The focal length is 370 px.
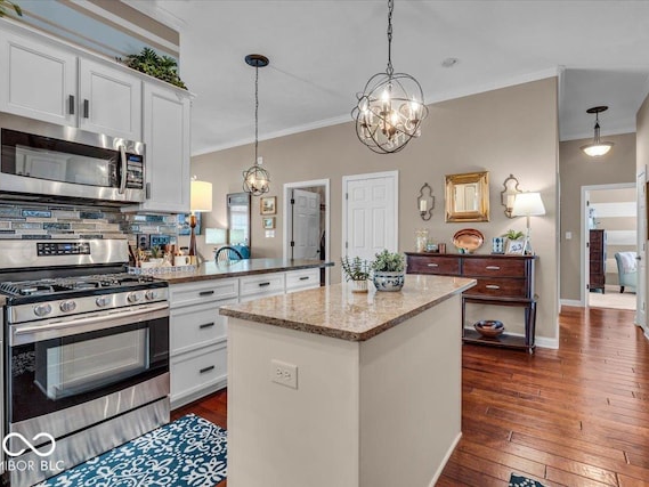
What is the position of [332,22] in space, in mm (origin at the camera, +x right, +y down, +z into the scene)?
(72, -1872, 3119)

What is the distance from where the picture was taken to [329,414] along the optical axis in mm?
1258

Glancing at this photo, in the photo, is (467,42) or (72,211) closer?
(72,211)

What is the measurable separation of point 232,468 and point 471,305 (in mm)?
3632

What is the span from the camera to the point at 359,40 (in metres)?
3.40

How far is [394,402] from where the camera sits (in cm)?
141

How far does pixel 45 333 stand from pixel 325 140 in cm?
459

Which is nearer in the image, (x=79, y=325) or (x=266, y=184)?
(x=79, y=325)

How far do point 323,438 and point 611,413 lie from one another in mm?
2380

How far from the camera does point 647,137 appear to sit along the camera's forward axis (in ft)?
14.3

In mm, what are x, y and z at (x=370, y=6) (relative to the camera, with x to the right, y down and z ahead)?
(361, -1858, 2874)

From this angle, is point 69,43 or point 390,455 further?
point 69,43

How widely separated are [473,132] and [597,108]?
83.6 inches

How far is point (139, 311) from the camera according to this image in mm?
2263

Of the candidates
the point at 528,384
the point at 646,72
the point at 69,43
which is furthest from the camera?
the point at 646,72

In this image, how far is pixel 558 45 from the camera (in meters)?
3.38

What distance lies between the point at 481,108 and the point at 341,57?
1.81 metres

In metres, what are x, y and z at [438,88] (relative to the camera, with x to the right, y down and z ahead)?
(1.39, -1.88, 4.42)

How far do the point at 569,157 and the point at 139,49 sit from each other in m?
6.54

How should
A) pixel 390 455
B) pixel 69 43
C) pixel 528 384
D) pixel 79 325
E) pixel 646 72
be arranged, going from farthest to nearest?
pixel 646 72 > pixel 528 384 > pixel 69 43 > pixel 79 325 > pixel 390 455

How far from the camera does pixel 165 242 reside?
3.15m

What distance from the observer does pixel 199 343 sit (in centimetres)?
270

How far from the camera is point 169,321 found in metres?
2.48
